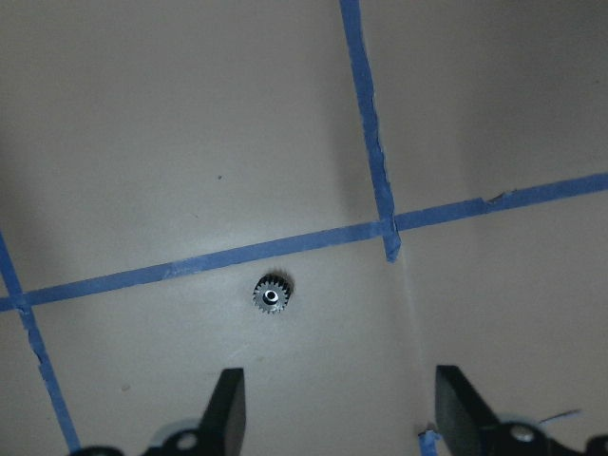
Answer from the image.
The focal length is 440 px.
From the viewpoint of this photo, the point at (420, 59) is 24 cm away.
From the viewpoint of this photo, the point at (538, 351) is 27 cm away.
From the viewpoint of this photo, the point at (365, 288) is 27 cm away.
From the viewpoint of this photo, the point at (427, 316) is 27 cm away.
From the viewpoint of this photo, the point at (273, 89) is 25 cm away.
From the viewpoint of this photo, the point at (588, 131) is 24 cm away.
